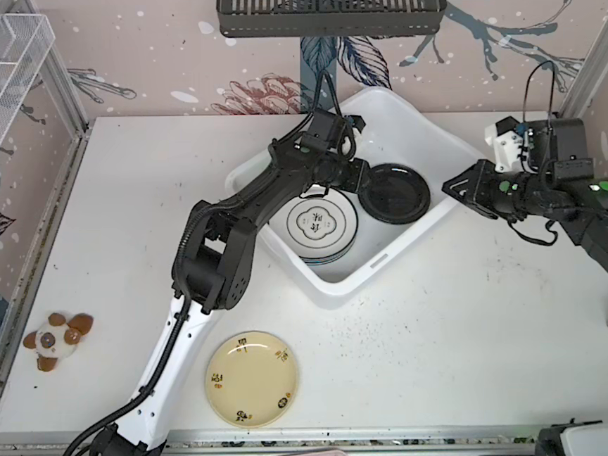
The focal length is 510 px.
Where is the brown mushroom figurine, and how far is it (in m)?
(53, 338), 0.863 m
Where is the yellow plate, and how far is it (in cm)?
(252, 378), 85.1 cm
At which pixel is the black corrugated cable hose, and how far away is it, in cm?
(137, 395), 66.5 cm
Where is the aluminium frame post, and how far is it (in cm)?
(18, 6), 98.3 cm
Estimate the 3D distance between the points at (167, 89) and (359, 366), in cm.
75.2
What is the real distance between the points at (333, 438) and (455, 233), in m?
0.452
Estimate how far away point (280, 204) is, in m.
0.768
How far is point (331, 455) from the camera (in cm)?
75.6
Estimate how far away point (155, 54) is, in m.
1.132
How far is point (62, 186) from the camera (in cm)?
118.5
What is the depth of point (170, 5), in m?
1.054
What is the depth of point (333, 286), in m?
0.805
